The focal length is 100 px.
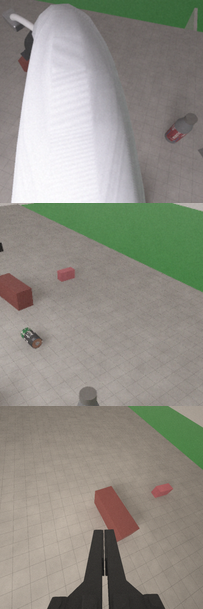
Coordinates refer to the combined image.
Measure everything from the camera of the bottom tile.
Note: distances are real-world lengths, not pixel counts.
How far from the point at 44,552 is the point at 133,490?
34.6 cm

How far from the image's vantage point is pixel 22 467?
38.5 cm

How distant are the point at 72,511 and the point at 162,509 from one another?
0.314 metres

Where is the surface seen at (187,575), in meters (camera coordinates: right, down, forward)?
(0.229, 0.180, 0.258)

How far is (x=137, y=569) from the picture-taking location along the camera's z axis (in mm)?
253

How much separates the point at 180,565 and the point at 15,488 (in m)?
0.552

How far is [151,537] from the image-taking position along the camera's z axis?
0.980 ft

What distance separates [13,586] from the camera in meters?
0.217

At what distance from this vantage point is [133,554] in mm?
270

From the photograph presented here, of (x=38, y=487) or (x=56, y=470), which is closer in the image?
(x=38, y=487)

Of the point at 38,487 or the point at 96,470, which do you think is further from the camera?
the point at 96,470

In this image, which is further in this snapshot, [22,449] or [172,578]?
[22,449]

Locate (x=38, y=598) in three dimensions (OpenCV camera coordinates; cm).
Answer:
(-13.2, 18.9, 21.1)

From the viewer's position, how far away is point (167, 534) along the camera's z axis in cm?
30.9

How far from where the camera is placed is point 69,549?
0.261 m

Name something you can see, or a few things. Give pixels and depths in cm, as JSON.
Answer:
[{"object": "block", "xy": [115, 513], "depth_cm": 25.4}]

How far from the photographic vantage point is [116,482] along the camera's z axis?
39.8 cm

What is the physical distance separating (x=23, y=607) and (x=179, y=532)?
441mm
